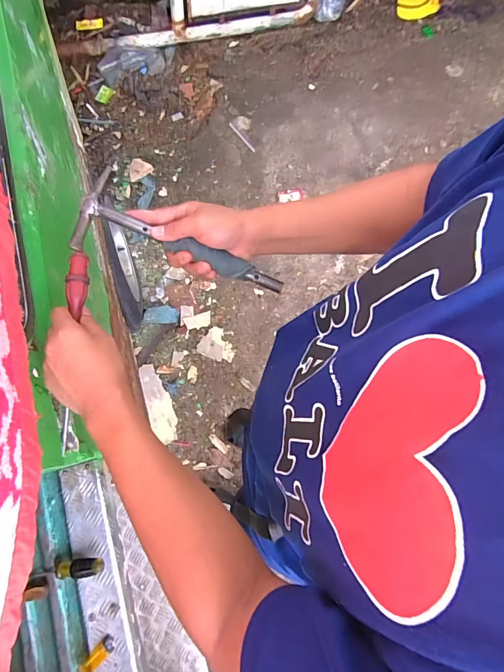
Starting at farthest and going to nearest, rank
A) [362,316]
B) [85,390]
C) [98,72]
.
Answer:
[98,72]
[85,390]
[362,316]

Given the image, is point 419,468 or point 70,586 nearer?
point 419,468

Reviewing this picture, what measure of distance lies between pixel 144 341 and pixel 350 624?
46.19 inches

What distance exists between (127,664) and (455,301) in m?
0.906

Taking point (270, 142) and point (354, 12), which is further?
point (354, 12)

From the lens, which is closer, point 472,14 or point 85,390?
point 85,390

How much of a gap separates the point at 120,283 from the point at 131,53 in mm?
1202

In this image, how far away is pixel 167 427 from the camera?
50.95 inches

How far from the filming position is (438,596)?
16.7 centimetres

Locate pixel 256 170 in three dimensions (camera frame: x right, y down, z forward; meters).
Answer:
(-0.003, -0.695, 1.534)

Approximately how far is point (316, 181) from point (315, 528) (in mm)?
1511

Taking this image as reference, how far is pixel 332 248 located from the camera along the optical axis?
1.491 ft

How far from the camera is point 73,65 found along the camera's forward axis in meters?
1.486

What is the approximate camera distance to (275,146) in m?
1.552

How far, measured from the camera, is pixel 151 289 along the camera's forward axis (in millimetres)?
1381

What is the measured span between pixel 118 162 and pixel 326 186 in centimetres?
85.8

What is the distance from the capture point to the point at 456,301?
21.4cm

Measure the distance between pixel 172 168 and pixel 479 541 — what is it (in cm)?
158.9

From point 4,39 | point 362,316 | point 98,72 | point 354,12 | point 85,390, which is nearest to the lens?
point 362,316

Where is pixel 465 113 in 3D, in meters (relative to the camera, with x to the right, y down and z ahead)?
(0.879, -0.964, 1.708)

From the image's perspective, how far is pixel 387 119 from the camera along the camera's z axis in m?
1.635

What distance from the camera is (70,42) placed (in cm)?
148.9

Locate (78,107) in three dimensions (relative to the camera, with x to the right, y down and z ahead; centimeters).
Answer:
(-76.9, -100.5, 149.5)
